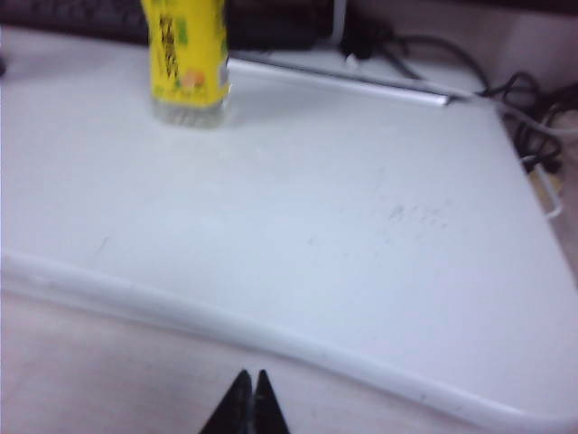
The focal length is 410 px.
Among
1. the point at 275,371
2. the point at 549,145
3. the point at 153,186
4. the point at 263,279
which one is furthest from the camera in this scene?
the point at 549,145

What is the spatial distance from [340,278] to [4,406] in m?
0.153

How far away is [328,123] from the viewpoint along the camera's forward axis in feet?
1.160

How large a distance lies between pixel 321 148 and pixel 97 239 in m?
0.172

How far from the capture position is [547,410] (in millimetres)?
165

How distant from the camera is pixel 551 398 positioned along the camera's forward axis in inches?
6.67

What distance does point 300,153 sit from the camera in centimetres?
30.9

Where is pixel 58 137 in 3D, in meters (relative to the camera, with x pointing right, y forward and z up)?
(-0.168, 0.295, 0.056)

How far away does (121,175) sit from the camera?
26.6cm

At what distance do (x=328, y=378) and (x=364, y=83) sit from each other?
0.323 metres

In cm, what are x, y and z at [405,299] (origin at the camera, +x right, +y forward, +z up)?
(5.6, 20.4, -4.2)

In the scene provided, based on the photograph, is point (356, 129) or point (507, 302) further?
point (356, 129)

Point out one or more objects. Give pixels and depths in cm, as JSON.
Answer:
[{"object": "bottle", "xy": [187, 59], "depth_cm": 28.7}]

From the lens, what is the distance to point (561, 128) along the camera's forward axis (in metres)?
0.449

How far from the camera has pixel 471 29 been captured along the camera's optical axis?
49.7 cm

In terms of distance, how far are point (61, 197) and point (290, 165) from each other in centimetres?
14.6

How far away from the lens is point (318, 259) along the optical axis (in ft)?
0.726

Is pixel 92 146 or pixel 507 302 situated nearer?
pixel 507 302
